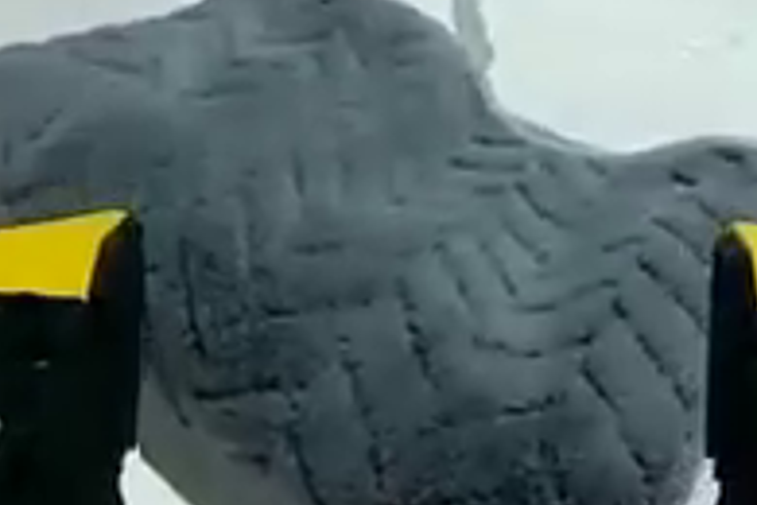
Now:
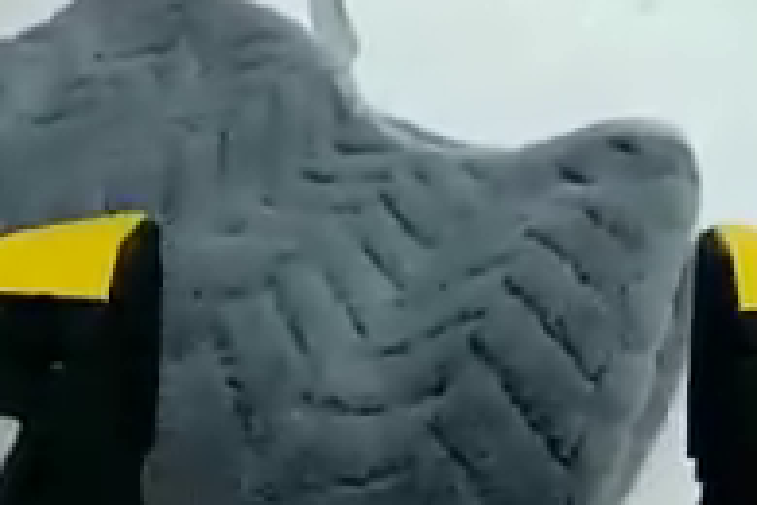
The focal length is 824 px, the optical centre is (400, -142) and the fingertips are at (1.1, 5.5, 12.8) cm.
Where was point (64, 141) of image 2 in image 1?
[231, 116]
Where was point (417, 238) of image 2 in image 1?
[550, 220]
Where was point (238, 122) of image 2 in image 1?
[396, 111]
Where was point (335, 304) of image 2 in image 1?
[490, 268]
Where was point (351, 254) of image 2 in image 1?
[496, 230]
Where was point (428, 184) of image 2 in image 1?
[557, 176]
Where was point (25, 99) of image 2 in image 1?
[186, 74]
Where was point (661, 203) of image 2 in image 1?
out of view
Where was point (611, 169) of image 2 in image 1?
[718, 175]
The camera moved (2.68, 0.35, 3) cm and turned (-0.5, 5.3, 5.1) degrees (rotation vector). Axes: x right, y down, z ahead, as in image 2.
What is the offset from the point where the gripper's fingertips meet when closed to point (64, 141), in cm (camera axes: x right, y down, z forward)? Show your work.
In image 1: (231, 116)
Lens distortion: too large to triangulate
Depth ≈ 19.8 cm
Right of the camera ≈ -9.0 cm
Down from the camera ≈ 7.6 cm
From the fingertips = (right, down, depth) − fingertips = (-9.0, 7.6, 19.8) − (1.1, 5.5, 12.8) = (-10.1, 2.1, 7.0) cm
Between the fingers? no
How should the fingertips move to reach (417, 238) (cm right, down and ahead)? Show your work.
In image 1: (550, 220)
Lens distortion: too large to triangulate
Depth ≈ 17.8 cm
Right of the camera ≈ 0.4 cm
Down from the camera ≈ 8.9 cm
From the fingertips = (right, down, depth) − fingertips = (0.4, 8.9, 17.8) − (1.1, 5.5, 12.8) = (-0.7, 3.4, 5.0) cm
Between the fingers? no
